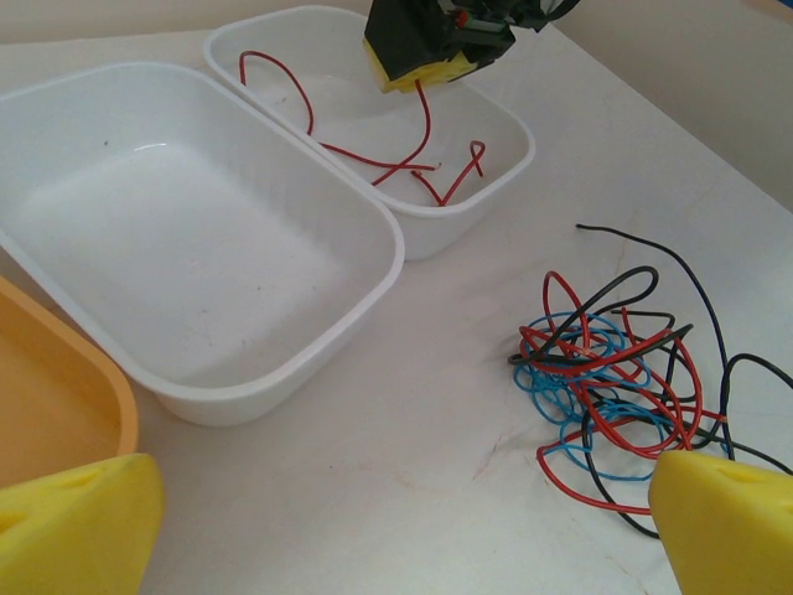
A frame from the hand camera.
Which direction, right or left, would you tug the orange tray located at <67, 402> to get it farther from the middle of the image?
Left.

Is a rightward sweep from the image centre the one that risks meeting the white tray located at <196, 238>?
No.

